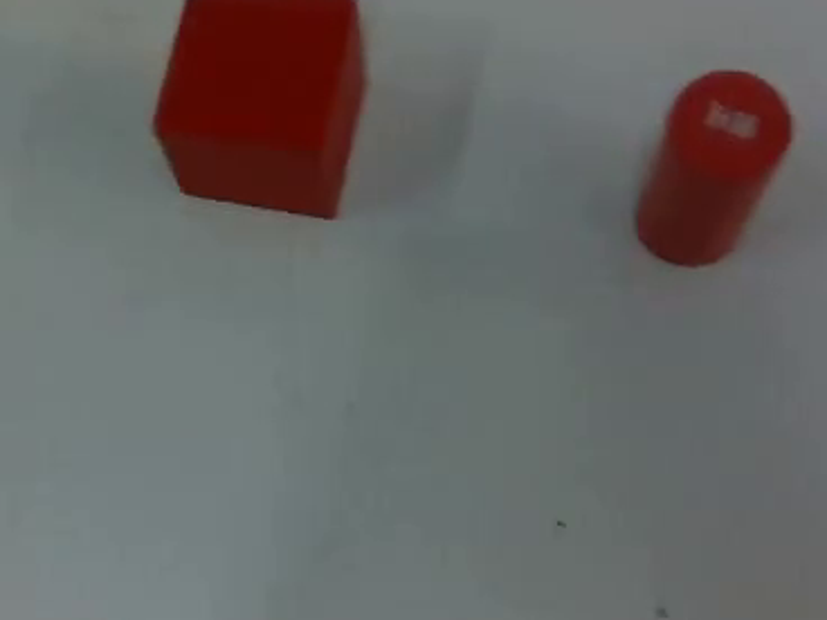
Question: How wide is the red cylinder where the fingers would close on it?
Answer: 29 millimeters.

Question: What depth would a depth sensor at the camera report for the red cylinder?
Answer: 337 millimeters.

